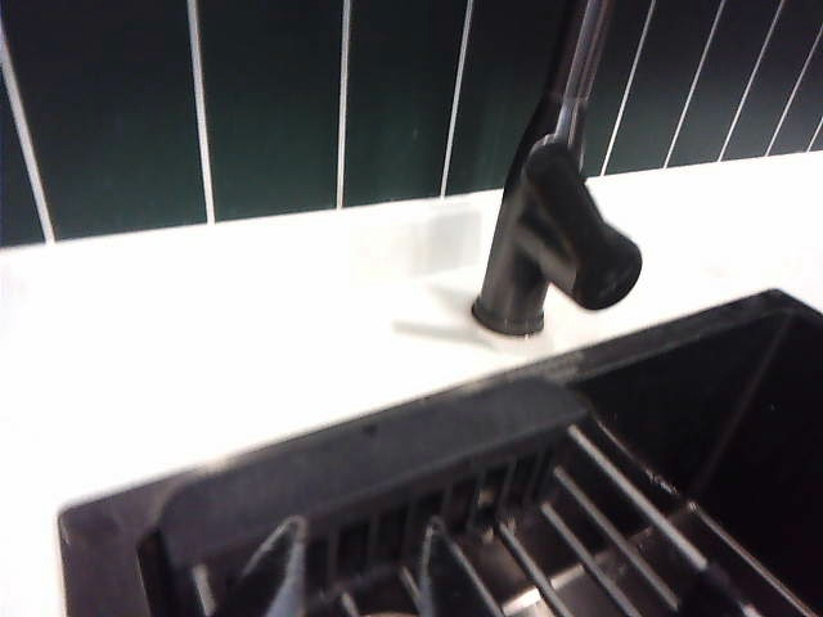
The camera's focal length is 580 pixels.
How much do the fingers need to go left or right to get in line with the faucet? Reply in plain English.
I need to move sideways to line up with the faucet, and the move is 7.2 centimeters right.
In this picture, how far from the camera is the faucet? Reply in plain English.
Seen from the camera, the faucet lies at a depth of 31.7 centimeters.
